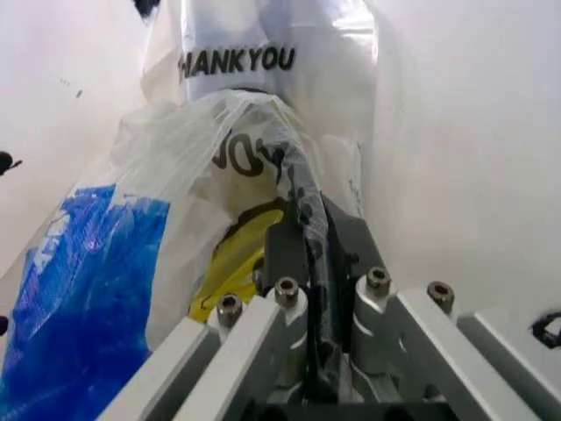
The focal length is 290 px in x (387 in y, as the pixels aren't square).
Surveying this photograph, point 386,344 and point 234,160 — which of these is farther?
point 234,160

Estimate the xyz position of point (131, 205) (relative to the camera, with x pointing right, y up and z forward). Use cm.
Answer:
(-5.9, 0.2, 11.4)

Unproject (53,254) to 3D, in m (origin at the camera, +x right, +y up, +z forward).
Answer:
(-0.085, -0.012, 0.106)

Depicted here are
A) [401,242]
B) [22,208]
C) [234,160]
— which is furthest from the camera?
[22,208]

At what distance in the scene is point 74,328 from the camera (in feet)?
0.352

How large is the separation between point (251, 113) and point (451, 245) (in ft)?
1.174

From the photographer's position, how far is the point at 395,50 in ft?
1.005

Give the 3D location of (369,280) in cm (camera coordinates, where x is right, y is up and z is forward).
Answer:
(2.7, -1.5, 8.4)

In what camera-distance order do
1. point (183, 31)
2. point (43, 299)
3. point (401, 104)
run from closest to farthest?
point (43, 299)
point (183, 31)
point (401, 104)

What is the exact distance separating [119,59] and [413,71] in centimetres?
35.3

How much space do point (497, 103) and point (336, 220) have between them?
31.4 centimetres

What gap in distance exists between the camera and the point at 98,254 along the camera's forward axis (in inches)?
4.26

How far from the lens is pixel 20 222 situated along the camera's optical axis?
0.485 metres

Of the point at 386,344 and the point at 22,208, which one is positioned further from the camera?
the point at 22,208

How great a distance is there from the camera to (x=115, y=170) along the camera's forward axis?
12.4cm

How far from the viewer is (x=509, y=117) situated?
0.313 meters

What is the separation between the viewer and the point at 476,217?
362 millimetres

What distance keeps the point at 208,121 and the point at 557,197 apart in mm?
423

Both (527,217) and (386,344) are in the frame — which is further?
(527,217)

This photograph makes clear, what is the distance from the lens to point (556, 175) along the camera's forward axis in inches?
12.97

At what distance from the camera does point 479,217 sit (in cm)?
36.1

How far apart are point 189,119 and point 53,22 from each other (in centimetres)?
35.5

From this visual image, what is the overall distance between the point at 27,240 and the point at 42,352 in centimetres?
53.6
